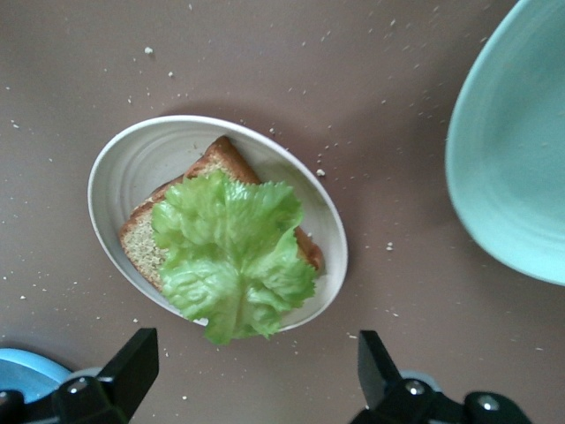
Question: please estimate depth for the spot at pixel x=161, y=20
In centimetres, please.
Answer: The estimated depth of the spot at pixel x=161, y=20 from the camera is 19.6cm.

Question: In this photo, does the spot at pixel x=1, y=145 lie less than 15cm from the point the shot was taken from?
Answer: No.

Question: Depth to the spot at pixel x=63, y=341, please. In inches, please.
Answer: The distance from the camera to the spot at pixel x=63, y=341 is 17.5in.

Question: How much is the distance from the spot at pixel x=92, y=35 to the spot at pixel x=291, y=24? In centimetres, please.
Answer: The distance of the spot at pixel x=92, y=35 from the spot at pixel x=291, y=24 is about 12.6cm.

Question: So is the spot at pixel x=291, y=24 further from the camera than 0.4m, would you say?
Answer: No.

